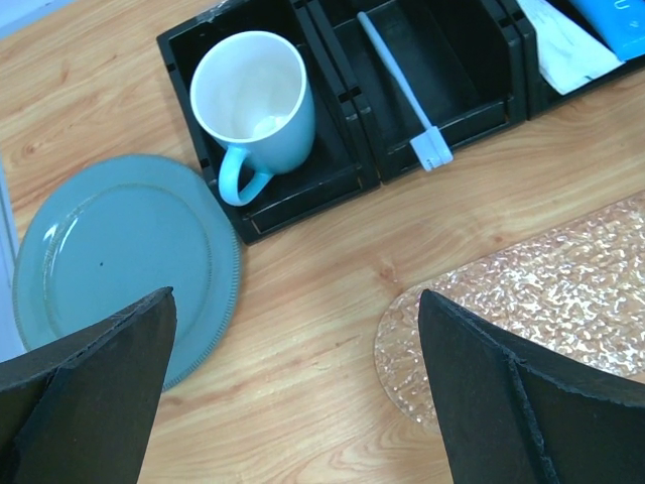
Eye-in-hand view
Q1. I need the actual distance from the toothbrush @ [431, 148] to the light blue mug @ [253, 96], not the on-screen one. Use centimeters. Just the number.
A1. 15.0

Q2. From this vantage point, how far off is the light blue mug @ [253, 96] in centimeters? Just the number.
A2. 35.6

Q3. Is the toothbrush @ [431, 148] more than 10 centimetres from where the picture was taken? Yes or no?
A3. yes

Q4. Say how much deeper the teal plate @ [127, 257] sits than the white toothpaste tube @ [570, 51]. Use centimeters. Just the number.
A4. 6.4

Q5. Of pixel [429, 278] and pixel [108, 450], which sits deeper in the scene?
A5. pixel [429, 278]

